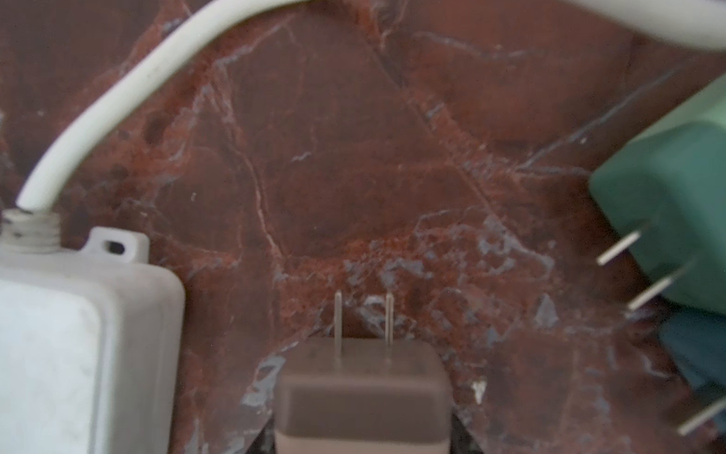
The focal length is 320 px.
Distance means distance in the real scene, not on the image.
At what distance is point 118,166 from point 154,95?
0.93 inches

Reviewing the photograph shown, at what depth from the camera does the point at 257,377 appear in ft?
0.320

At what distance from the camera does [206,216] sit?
98mm

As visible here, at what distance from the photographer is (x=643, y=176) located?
0.073m

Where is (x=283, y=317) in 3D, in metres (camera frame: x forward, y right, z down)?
(0.097, -0.025, 0.027)

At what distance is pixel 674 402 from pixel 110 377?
0.496 ft

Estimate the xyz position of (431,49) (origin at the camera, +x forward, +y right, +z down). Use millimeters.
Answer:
(95, 20, -48)

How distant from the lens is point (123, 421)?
7.4cm

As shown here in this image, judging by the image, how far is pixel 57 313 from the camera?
0.069m

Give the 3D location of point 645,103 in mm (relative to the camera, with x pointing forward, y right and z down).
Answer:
(92, 79, -32)

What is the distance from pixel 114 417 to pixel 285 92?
0.090 m

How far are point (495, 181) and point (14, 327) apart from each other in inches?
4.89

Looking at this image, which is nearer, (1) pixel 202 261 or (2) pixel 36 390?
(2) pixel 36 390

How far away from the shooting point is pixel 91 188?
0.328 feet

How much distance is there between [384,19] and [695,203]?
0.086m

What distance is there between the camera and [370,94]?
0.314 feet

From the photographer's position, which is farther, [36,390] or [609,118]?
[609,118]

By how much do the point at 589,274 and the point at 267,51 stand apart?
0.113 meters

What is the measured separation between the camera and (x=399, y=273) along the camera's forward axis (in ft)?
0.313

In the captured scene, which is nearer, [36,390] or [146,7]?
[36,390]

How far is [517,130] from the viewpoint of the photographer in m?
0.094
